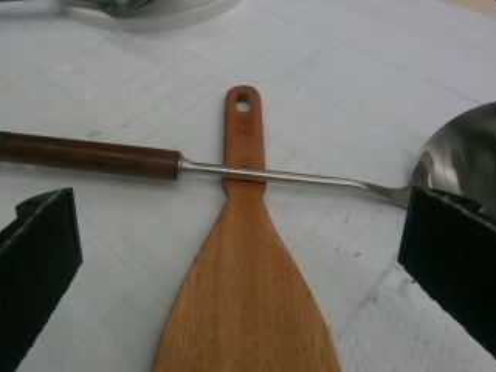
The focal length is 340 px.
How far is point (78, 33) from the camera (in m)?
0.305
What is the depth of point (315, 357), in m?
0.136
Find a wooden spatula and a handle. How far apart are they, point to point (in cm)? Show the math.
Wooden spatula: at (245, 323), depth ≈ 14.5 cm
Handle: at (13, 148), depth ≈ 19.2 cm
Difference in the image plane ≈ 15.0 cm
Depth difference = 19.2 - 14.5 = 4.7 cm
Total distance = sqrt(difference in the image plane^2 + depth difference^2) = sqrt(15.0^2 + 4.7^2) = 15.7 cm
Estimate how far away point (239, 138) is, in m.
0.209
